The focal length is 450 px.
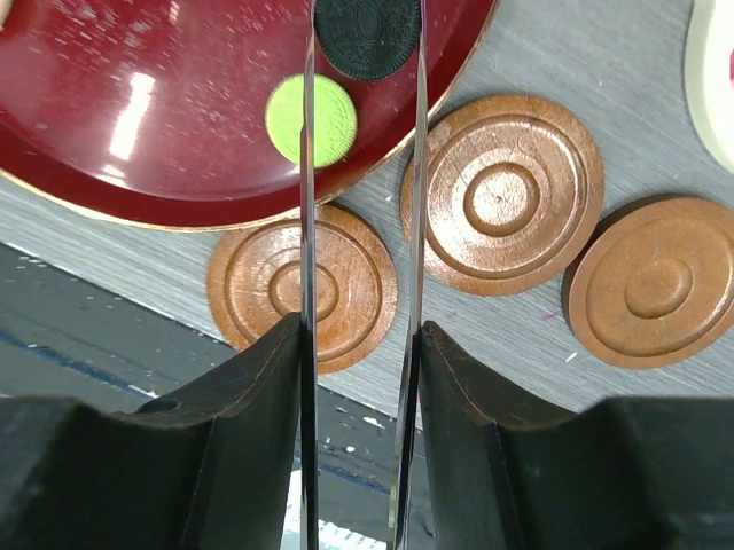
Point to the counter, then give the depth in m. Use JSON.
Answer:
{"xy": [596, 69], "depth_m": 0.225}

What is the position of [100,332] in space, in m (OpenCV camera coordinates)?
(-0.166, 0.036, 0.275)

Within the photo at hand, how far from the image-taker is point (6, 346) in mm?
274

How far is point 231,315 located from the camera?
261 millimetres

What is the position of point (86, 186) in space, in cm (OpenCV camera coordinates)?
(-14.5, -4.5, 22.9)

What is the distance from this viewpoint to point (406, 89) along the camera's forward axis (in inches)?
8.74

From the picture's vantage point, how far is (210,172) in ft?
0.775

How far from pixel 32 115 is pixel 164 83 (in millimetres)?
70

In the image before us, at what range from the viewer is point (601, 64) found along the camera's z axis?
224 mm

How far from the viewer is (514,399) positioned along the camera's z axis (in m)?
0.081

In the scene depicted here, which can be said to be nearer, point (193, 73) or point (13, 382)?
point (193, 73)

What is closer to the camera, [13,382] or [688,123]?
[688,123]

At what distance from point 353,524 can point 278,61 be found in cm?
31.8

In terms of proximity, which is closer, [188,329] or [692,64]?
[692,64]

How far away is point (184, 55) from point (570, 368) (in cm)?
28.8

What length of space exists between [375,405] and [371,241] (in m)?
0.119

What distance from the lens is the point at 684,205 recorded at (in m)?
0.241

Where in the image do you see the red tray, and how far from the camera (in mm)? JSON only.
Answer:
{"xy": [139, 150], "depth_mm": 231}

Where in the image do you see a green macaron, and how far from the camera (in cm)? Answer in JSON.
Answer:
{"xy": [288, 120], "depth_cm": 22.0}

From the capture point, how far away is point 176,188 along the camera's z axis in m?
0.239
